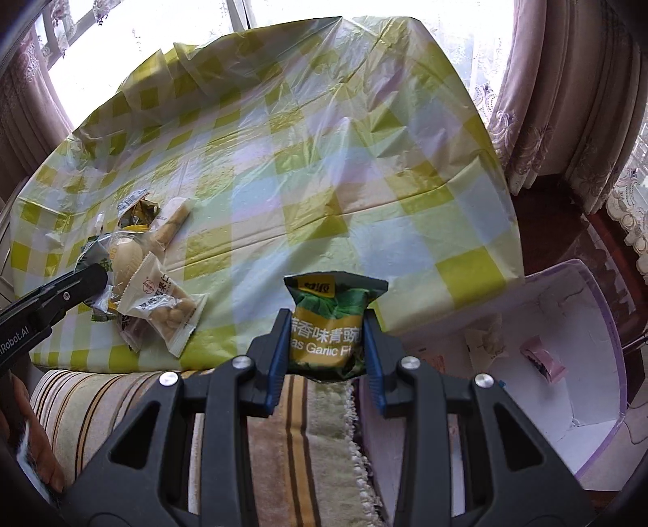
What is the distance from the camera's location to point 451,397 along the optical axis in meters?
0.064

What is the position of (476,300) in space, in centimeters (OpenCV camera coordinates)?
(12.2, 3.9, 17.5)

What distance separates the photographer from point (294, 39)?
0.413 meters

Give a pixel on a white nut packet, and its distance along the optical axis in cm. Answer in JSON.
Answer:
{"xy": [161, 312], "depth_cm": 17.4}

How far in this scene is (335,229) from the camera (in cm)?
22.3

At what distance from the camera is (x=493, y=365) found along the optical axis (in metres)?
0.242

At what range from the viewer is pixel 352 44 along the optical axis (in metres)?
0.323

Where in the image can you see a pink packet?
(541,360)

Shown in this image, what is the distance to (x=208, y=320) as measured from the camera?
19.0cm

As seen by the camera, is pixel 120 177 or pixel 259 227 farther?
pixel 120 177

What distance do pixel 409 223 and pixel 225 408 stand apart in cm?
20.5

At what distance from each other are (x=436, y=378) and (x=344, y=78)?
425 millimetres

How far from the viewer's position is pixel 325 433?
0.410ft

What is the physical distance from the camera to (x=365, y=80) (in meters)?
0.304

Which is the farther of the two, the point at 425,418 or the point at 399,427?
the point at 399,427

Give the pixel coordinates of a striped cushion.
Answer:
(121, 397)

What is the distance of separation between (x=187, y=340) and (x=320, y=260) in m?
0.136

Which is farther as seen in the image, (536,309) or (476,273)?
(536,309)

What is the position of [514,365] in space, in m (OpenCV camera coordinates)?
(0.249, 0.150, 0.236)

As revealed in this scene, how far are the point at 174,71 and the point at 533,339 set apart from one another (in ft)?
2.895
